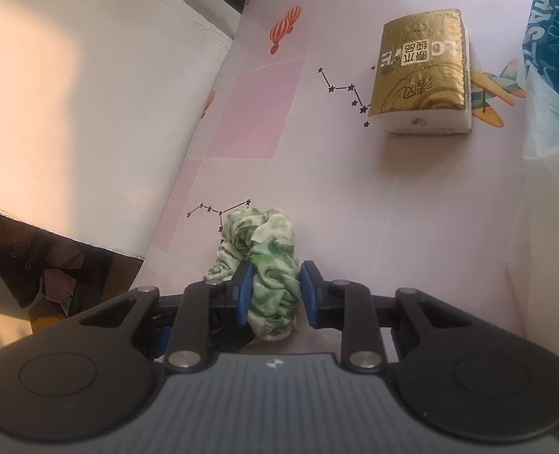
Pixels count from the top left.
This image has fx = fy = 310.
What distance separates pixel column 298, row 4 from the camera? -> 28.0 centimetres
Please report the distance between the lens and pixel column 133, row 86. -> 26.5 centimetres
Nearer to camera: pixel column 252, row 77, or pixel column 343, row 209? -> Pixel column 343, row 209
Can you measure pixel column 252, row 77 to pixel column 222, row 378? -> 31.3 centimetres
